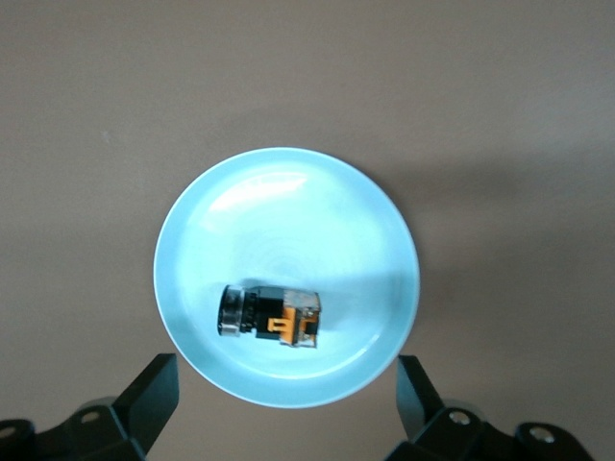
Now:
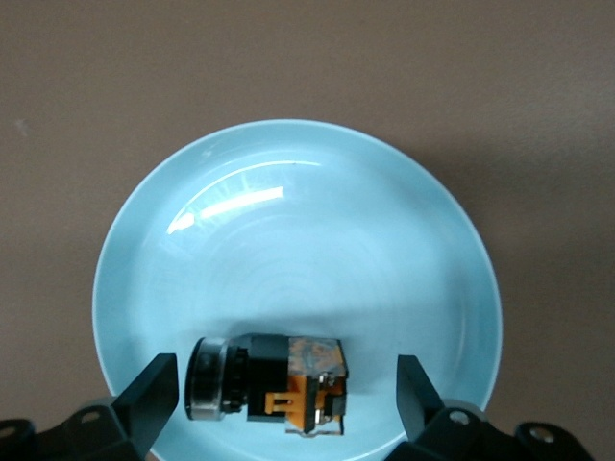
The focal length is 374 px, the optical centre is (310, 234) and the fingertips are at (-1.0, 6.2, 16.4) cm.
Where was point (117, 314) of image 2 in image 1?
[168, 270]
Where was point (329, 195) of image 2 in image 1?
[316, 197]
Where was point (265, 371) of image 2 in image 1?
[269, 304]
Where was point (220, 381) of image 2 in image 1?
[240, 311]
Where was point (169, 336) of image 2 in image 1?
[201, 286]
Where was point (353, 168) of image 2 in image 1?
[332, 181]
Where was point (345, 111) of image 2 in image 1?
[329, 143]
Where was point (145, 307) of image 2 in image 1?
[187, 266]
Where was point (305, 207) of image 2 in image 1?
[299, 204]
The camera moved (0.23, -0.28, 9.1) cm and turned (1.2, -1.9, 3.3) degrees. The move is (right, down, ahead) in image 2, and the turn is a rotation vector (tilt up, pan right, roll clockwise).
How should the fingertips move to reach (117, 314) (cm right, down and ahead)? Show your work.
Match in image 1: (168, 270)
Lens distortion: small
Corrected for the turn = (168, 270) rotated by (-1.2, 1.9, -3.3) degrees = (184, 285)
Parallax in x = 184 − 117 = 67 px
Pixels from centre = 184 − 310 = -126 px
Depth = (focal length × move right − pixels from centre × move ahead) / parallax = (374 × 0.23 − (-126) × 9.1) / 67 = (86.02 − (-1146.6)) / 67 = 1232.62 / 67 = 18.4 cm
Right of the camera = (x − centre x) × depth / focal length = (117 − 310) × 18.4 / 374 = -9.5 cm
Down from the camera = (y − centre y) × depth / focal length = (314 − 234) × 18.4 / 374 = 3.9 cm
From the fingertips = (right, down, depth) − fingertips = (-9.5, 3.9, 18.4) − (-1.0, 6.2, 16.4) = (-8.5, -2.3, 2.0) cm
Is that point where the fingertips would close? no
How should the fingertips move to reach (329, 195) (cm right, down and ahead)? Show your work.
Match in image 1: (316, 197)
Lens distortion: small
Corrected for the turn = (316, 197) rotated by (-1.2, 1.9, -3.3) degrees = (326, 204)
Parallax in y = 204 − 195 = 9 px, too small to triangulate
Estimated depth ≈ 17.0 cm
Right of the camera = (x − centre x) × depth / focal length = (329 − 310) × 17.0 / 374 = 0.9 cm
Down from the camera = (y − centre y) × depth / focal length = (195 − 234) × 17.0 / 374 = -1.8 cm
From the fingertips = (right, down, depth) − fingertips = (0.9, -1.8, 17.0) − (-1.0, 6.2, 16.4) = (1.9, -8.0, 0.6) cm
Is that point where the fingertips would close? no
